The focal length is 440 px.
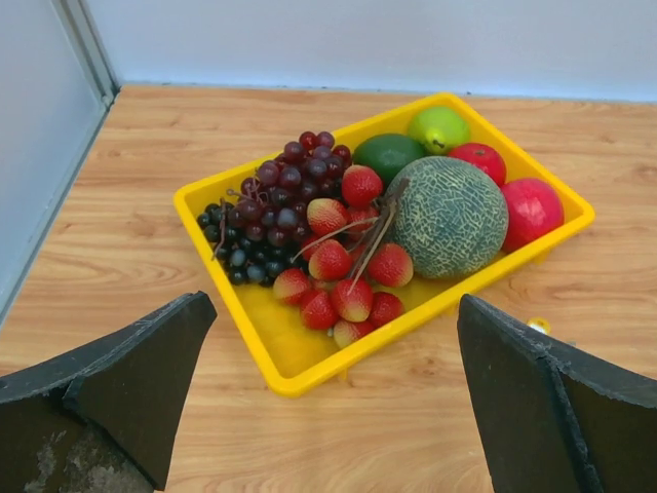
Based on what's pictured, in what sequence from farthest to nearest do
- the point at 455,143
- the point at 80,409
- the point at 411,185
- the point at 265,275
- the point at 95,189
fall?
1. the point at 95,189
2. the point at 455,143
3. the point at 265,275
4. the point at 411,185
5. the point at 80,409

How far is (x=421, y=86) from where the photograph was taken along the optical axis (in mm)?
694

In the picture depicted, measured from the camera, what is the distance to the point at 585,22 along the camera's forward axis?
1.986 feet

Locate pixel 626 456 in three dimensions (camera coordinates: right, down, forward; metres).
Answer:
(0.044, 0.031, 0.063)

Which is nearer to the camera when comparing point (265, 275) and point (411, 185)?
point (411, 185)

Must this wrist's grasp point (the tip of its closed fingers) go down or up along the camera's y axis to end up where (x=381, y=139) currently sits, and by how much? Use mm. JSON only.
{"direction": "up", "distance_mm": 142}

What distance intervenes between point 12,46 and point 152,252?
0.926ft

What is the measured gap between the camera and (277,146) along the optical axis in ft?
1.96

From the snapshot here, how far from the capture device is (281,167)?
0.44 m

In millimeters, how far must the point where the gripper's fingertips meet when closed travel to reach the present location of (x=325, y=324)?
251

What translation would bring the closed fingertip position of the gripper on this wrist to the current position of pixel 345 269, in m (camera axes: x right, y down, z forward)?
(0.015, 0.002, 0.247)

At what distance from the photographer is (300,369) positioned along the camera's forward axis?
1.321 feet

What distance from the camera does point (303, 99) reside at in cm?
66.2

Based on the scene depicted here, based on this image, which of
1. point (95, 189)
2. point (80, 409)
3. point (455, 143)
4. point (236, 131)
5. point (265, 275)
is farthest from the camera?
point (236, 131)

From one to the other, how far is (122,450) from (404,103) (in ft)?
2.09

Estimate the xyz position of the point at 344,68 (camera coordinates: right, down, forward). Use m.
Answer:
(0.024, -0.270, 0.675)

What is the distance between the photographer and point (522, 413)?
9.8 centimetres

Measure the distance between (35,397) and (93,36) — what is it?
71.6cm

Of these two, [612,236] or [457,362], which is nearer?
[457,362]

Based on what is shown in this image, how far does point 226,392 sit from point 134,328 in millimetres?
310

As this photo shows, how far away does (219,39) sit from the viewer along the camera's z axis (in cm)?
64.6

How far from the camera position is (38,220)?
20.98 inches

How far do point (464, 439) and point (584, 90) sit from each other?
0.59 m

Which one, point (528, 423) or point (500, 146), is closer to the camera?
point (528, 423)

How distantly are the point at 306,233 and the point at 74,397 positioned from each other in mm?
348

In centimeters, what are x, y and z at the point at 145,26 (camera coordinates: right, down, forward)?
(-26.1, -31.3, 63.2)

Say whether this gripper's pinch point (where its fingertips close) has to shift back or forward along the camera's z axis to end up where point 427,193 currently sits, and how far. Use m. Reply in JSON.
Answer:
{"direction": "forward", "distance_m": 0.238}
